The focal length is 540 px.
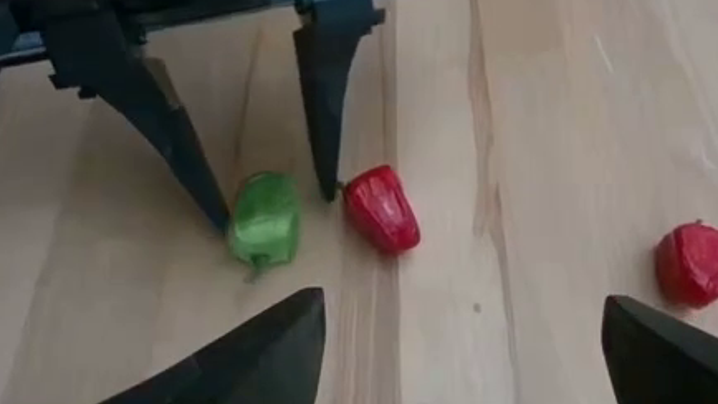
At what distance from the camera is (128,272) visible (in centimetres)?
22.5

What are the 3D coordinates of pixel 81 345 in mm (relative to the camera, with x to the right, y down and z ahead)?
(-103, 54, 211)

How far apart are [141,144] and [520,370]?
193 mm

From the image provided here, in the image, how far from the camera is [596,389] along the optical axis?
0.667ft

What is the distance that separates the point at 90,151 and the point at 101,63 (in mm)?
77

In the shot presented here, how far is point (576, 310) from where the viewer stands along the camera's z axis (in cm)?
21.9

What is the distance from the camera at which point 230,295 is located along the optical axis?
0.221 m

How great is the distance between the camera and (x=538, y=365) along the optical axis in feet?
0.683

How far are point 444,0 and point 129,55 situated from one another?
0.601ft

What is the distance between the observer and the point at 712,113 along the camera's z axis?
0.891ft

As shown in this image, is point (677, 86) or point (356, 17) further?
point (677, 86)

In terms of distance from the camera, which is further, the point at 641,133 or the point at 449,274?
the point at 641,133

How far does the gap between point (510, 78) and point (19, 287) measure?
0.790 ft

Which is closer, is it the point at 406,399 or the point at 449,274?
the point at 406,399

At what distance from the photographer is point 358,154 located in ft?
0.832

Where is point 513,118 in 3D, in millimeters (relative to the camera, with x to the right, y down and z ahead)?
(79, -42, 266)

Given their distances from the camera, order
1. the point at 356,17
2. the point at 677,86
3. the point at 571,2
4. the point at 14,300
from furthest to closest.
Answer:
the point at 571,2 → the point at 677,86 → the point at 14,300 → the point at 356,17

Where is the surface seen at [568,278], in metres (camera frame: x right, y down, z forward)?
(0.092, 0.034, 0.226)

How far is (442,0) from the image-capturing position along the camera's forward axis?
0.999 ft

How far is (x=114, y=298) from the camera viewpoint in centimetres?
22.0

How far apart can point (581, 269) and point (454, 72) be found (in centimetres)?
12.1

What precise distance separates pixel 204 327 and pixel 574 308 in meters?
0.153

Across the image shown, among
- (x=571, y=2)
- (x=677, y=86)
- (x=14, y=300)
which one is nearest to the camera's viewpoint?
(x=14, y=300)
